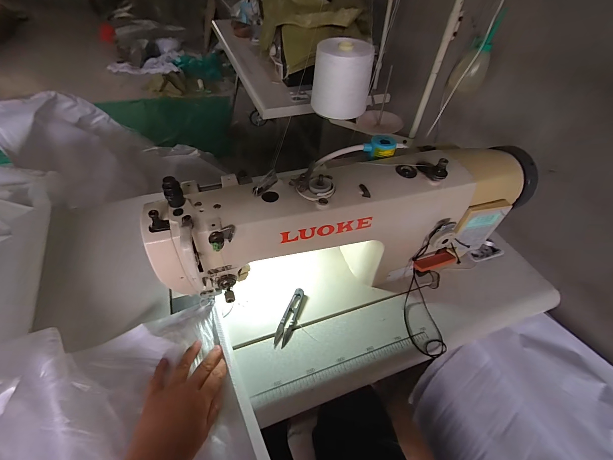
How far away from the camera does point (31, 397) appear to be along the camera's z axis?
33.5 cm

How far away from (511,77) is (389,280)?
2.458ft

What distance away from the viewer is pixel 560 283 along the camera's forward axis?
948 millimetres

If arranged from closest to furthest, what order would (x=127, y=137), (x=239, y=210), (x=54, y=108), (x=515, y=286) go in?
(x=239, y=210), (x=515, y=286), (x=54, y=108), (x=127, y=137)

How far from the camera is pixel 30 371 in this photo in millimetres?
346

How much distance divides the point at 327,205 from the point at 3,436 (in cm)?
44.0

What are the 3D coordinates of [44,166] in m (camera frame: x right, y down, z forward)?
(-1.052, -0.253, 1.135)

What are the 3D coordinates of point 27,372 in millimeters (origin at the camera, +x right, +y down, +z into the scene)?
(-339, 174, 344)

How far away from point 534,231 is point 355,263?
38.38 inches

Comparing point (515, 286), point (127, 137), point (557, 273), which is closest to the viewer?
point (515, 286)

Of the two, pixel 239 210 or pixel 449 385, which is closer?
pixel 239 210

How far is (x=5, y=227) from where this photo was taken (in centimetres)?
37.5

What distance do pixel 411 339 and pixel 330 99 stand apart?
612 mm

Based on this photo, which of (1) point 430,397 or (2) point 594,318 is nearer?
(1) point 430,397

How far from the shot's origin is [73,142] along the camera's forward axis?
1.208 m

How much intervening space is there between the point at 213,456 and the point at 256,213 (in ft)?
1.011

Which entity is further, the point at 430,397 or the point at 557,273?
the point at 557,273

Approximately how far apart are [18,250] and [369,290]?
1.908ft

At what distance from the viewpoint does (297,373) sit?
0.425 meters

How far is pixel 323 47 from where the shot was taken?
69.1 cm

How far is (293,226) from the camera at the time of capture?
0.349m

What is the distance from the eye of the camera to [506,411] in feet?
1.930

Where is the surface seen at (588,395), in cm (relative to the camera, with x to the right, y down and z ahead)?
(62.6, 36.7, 62.7)
